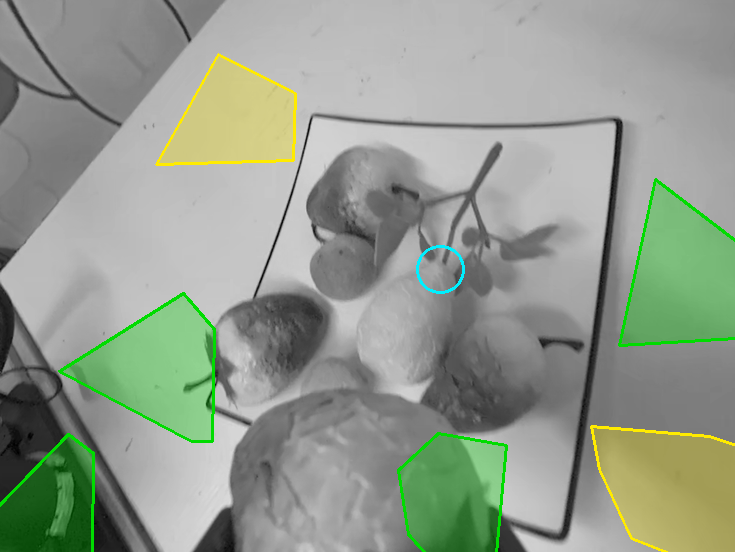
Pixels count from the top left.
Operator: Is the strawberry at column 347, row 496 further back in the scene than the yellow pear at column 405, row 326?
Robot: no
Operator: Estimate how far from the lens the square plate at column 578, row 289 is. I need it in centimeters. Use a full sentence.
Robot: The camera sees the square plate at column 578, row 289 at a depth of 27.5cm.
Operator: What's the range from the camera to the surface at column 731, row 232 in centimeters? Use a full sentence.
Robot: From the viewpoint of this photo, the surface at column 731, row 232 is 26.1cm away.
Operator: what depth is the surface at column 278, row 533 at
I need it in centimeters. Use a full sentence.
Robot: From the lens, the surface at column 278, row 533 is about 8.2cm away.
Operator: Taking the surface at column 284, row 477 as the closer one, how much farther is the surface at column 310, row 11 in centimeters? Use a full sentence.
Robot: From the camera, the surface at column 310, row 11 is more distant than the surface at column 284, row 477 by 36.6cm.
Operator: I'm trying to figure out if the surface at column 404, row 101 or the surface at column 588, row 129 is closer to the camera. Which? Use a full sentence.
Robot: Of the two, the surface at column 404, row 101 and the surface at column 588, row 129, the one nearest the camera is the surface at column 588, row 129.
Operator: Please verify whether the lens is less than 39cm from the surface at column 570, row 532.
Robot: yes
